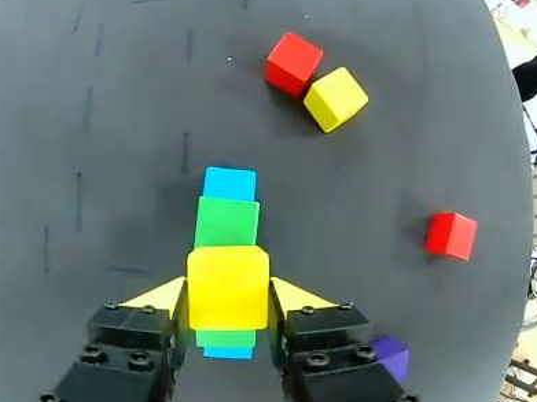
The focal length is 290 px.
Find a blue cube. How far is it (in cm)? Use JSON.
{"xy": [224, 183], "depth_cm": 17.0}
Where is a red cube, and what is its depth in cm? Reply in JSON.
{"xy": [291, 62], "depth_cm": 18.2}
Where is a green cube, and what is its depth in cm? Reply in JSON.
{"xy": [224, 221], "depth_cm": 13.8}
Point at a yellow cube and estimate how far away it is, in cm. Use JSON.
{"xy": [334, 98], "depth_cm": 17.6}
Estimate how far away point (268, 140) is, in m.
0.205
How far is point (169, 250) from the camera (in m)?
0.195
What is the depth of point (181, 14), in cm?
22.5
